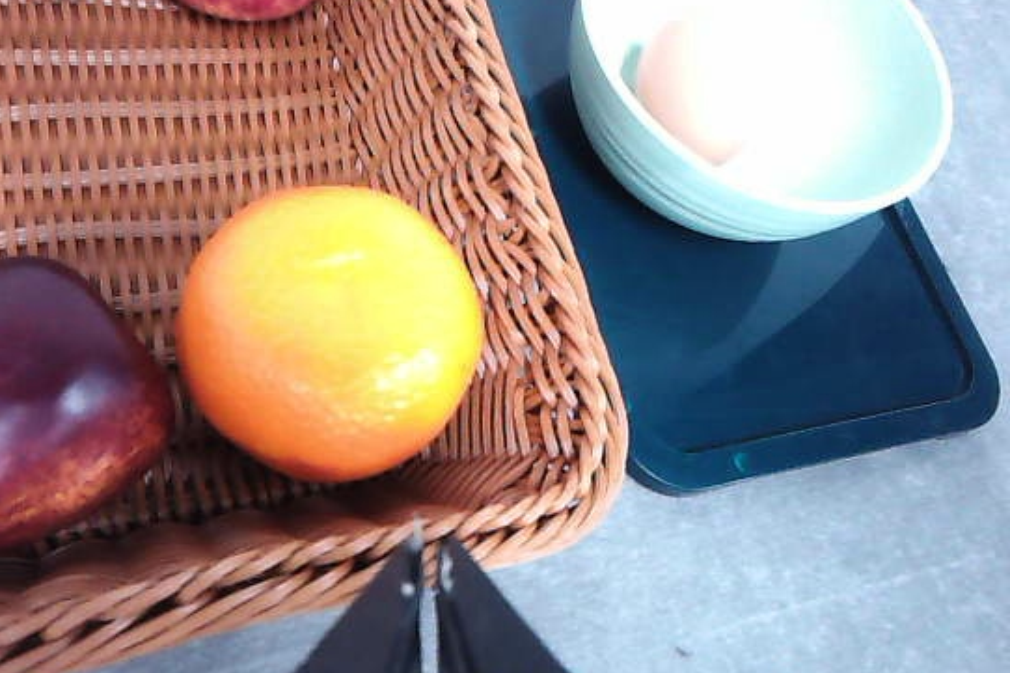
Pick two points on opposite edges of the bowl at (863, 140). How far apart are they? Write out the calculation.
Real size ≈ 13.8 cm
Edges: (571, 78), (947, 78)
Size in the image = 947 − 571 = 376 px
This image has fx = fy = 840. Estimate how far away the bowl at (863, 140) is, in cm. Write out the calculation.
Distance from the camera = focal length × real size ÷ size in the image = 840 × 13.8 ÷ 376 = 30.8 cm
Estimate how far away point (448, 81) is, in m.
0.256
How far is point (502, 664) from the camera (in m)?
0.089
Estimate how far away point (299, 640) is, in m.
0.231
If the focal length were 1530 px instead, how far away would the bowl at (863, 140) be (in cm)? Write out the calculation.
Distance from the camera = focal length × real size ÷ size in the image = 1530 × 13.8 ÷ 376 = 56.2 cm
